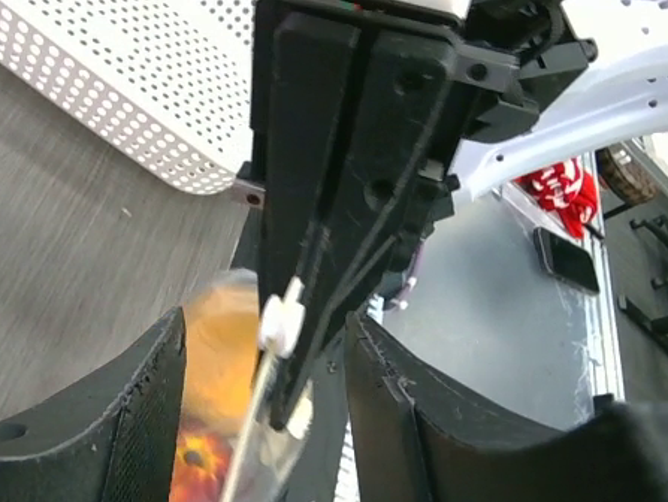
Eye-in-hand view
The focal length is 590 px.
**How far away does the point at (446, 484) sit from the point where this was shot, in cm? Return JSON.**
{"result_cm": 6.9}

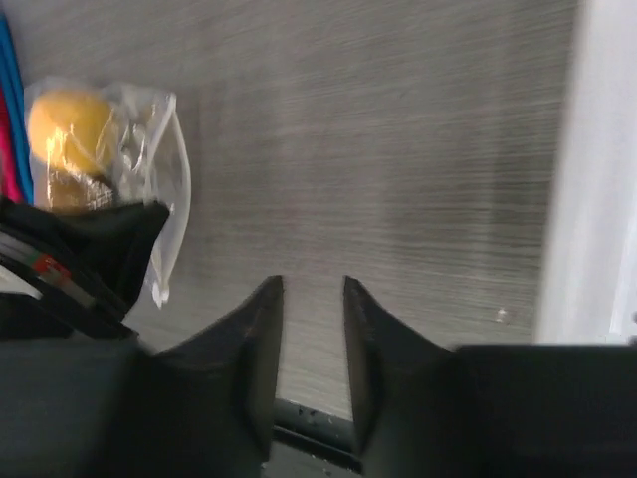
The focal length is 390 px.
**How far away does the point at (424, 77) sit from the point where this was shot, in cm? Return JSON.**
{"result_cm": 19.5}

